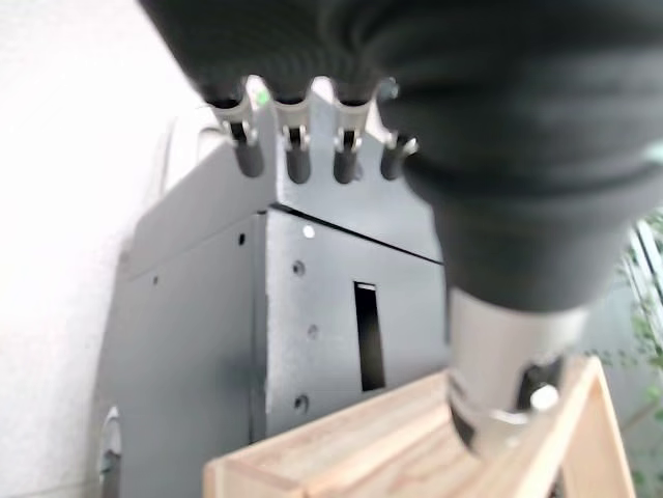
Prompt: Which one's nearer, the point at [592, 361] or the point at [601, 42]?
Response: the point at [601, 42]

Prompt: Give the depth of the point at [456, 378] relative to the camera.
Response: 9.0 cm

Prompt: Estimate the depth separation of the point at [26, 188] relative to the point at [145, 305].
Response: 10.1 cm

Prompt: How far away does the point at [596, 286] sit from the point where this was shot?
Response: 6.4 cm

